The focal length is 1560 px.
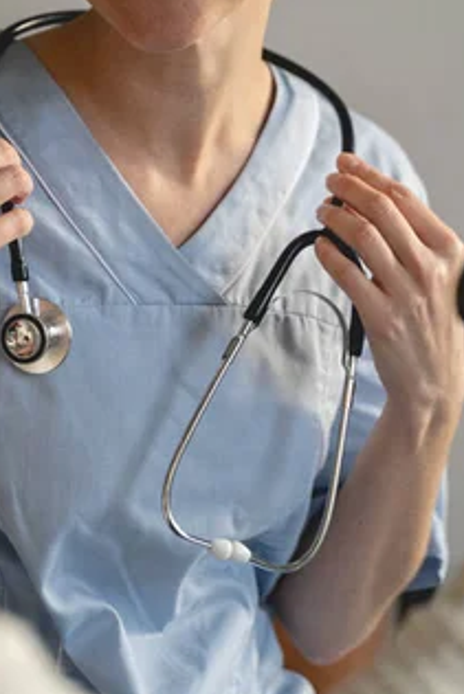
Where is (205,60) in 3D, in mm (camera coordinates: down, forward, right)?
(-228, 1225, -21)

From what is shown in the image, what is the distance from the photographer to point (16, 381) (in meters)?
1.14

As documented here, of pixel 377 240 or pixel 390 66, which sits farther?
pixel 390 66

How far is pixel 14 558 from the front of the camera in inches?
45.7

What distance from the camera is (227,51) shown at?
4.07ft

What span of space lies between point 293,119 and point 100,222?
22cm

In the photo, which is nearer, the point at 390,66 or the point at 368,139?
the point at 368,139

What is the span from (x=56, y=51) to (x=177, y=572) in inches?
16.9

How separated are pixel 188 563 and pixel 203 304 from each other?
7.8 inches

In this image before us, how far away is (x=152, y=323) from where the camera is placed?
1192 millimetres

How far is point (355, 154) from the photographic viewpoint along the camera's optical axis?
48.6 inches

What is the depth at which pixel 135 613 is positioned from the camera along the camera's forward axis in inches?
46.3

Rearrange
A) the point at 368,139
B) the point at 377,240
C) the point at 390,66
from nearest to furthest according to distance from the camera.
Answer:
1. the point at 377,240
2. the point at 368,139
3. the point at 390,66

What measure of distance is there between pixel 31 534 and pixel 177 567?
116 mm

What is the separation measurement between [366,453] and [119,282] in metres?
0.24

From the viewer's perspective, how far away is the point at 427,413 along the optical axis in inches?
47.7

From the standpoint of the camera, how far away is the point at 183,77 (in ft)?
4.03

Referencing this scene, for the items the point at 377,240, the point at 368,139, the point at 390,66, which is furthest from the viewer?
the point at 390,66

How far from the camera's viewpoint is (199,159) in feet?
4.14

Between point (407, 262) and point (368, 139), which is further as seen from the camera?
point (368, 139)

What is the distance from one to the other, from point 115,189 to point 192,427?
0.70ft

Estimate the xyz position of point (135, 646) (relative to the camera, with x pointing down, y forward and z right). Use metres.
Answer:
(0.22, 1.16, -0.07)

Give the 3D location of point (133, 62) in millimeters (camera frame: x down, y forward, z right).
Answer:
(-225, 1218, -78)
